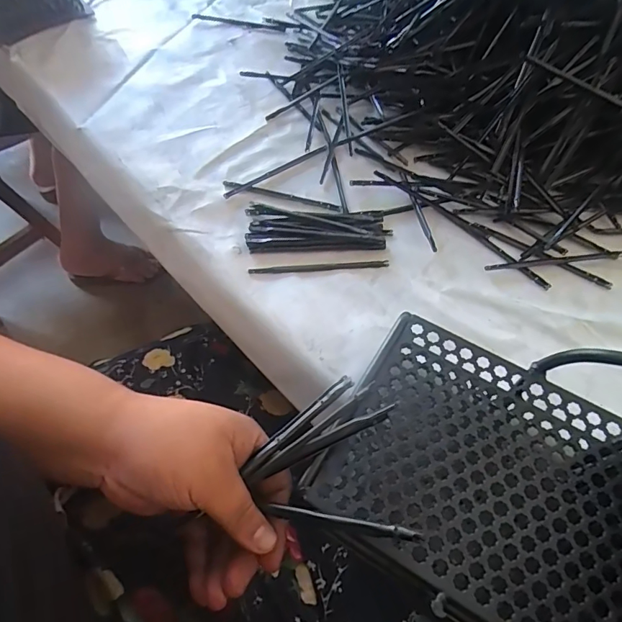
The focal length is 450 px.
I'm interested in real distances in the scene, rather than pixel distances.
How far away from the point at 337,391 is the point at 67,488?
0.171 meters

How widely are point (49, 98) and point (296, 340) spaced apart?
18.58 inches

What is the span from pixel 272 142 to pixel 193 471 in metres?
0.409

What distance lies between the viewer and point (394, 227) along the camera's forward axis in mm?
461

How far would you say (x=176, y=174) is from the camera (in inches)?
20.11

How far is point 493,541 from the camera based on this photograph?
24.6cm

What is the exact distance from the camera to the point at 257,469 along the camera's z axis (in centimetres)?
27.0

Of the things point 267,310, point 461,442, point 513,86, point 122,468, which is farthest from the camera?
point 513,86

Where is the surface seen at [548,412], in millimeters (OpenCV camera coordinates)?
(148, 64, 284)

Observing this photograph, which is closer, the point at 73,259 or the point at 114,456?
the point at 114,456

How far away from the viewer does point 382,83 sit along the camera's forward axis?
516 mm

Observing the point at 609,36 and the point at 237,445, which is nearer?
the point at 237,445

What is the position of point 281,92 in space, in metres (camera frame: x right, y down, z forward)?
(-0.037, -0.278, 0.579)

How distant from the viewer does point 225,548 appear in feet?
0.900

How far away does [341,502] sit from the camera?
0.845 feet

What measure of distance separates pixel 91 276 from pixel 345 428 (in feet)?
3.060

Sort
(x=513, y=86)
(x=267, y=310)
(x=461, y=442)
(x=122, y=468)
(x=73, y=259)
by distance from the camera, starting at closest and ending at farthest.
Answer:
(x=122, y=468)
(x=461, y=442)
(x=267, y=310)
(x=513, y=86)
(x=73, y=259)

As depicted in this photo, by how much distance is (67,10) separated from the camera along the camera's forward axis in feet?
2.119

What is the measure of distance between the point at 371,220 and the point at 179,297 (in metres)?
0.669

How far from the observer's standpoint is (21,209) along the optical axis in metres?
0.895

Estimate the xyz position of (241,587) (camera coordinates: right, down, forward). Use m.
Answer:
(-0.039, 0.154, 0.253)

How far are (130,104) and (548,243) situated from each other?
0.500 metres

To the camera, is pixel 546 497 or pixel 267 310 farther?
pixel 267 310
